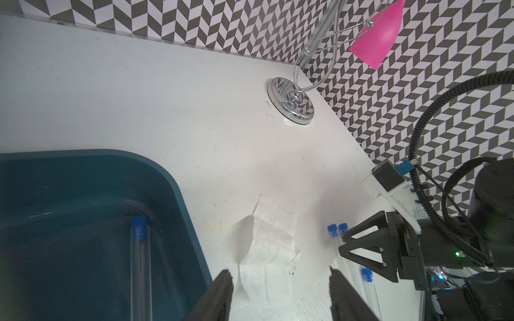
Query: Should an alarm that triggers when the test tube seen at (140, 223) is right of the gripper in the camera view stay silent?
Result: yes
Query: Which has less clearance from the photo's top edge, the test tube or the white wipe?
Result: the test tube
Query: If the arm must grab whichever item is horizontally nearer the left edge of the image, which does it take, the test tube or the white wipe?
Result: the test tube
